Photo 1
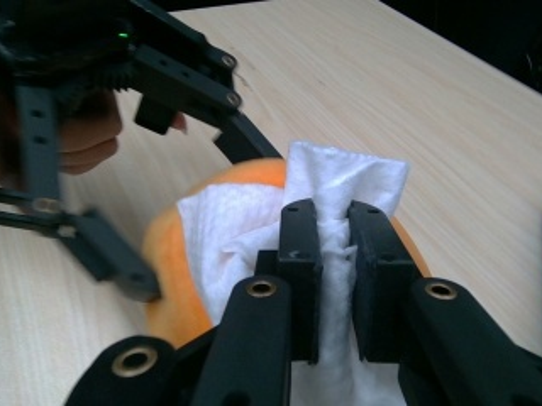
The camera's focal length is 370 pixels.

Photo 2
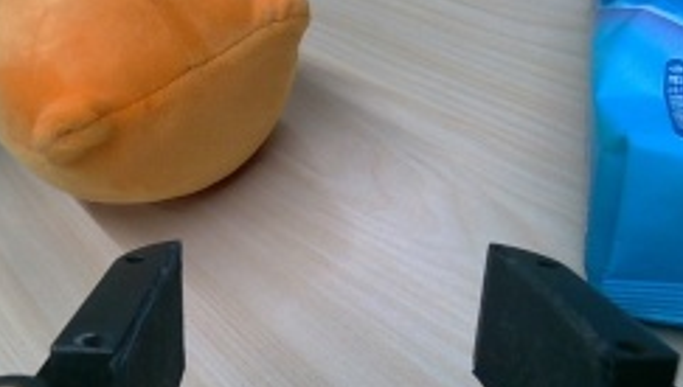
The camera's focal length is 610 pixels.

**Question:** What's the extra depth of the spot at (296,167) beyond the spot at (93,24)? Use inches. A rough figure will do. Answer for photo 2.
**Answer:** Something like 3 in.

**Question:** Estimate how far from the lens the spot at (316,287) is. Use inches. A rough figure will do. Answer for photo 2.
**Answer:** 9 in, roughly.

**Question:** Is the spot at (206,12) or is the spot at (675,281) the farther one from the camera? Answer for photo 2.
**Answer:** The spot at (206,12) is deeper.

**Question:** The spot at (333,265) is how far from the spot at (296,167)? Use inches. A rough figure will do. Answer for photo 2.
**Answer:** About 2 in.

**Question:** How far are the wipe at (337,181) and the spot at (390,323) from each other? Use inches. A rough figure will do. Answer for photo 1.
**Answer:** Roughly 2 in in a straight line.

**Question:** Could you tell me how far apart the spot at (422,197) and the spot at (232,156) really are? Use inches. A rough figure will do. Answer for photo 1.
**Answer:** Around 7 in.

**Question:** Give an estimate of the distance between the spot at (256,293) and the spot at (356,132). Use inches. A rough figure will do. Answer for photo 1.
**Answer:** Approximately 12 in.

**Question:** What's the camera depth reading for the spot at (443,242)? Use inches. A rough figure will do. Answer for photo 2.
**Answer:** Its depth is about 9 in.

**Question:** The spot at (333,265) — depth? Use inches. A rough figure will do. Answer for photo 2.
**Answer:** Estimated at 9 in.

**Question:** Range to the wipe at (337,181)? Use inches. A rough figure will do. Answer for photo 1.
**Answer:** The wipe at (337,181) sits about 4 in away.

